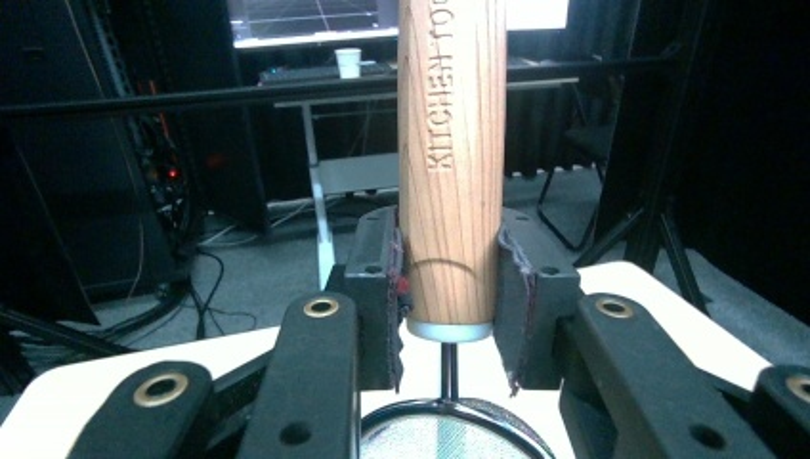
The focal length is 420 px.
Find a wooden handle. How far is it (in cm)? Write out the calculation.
Pixel: (451, 108)
Edges: (402, 162), (501, 162)
Size in pixels = 501 - 402 = 99 px
Real size: about 2.3 cm
Depth = focal length * real size / size in pixels = 420 * 2.3 / 99 = 9.8 cm
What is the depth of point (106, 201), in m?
1.344
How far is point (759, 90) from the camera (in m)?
1.102
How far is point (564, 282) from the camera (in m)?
0.075
